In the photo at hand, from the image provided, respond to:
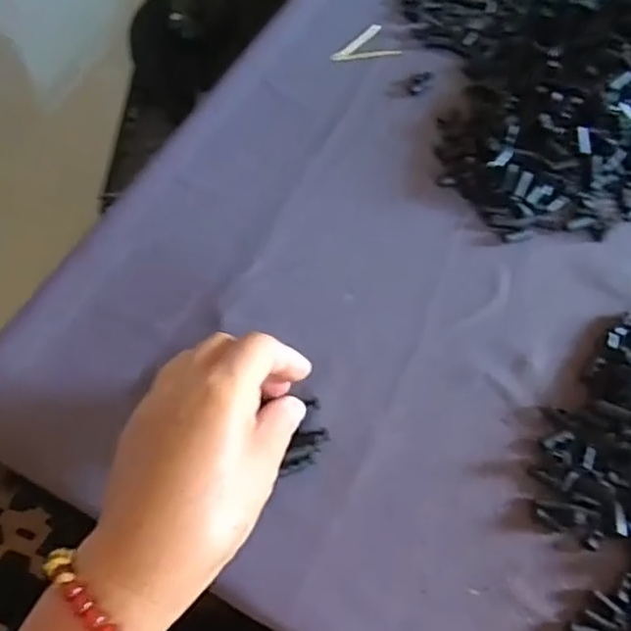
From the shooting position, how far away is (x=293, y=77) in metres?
0.520

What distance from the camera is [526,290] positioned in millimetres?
414

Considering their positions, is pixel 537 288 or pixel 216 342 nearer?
pixel 216 342

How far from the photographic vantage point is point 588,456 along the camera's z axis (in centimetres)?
34.7

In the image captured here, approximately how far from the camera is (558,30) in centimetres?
50.4

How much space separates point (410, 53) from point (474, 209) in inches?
7.01

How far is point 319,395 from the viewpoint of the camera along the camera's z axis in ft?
1.245

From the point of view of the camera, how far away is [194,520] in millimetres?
253

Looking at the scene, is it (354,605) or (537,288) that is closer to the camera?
(354,605)

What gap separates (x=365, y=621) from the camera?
0.318m

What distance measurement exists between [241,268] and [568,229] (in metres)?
0.232

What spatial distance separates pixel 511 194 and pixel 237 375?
0.258 m

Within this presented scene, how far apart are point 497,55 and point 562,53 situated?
0.179ft

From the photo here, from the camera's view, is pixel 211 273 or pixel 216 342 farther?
pixel 211 273

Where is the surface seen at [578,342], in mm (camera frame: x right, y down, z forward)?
(166, 17, 390)

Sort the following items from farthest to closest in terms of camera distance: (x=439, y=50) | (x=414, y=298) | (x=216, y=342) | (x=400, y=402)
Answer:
(x=439, y=50) > (x=414, y=298) > (x=400, y=402) > (x=216, y=342)

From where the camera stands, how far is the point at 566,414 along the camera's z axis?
0.360 metres

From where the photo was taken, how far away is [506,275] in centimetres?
41.9

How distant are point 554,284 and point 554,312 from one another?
0.070ft

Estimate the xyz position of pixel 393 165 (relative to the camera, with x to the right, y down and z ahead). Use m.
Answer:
(0.060, -0.115, 0.472)

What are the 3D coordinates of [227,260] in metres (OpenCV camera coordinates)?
(-0.060, -0.038, 0.425)

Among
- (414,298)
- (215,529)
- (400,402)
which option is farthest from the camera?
(414,298)

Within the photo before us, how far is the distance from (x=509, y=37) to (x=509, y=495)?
1.249 feet
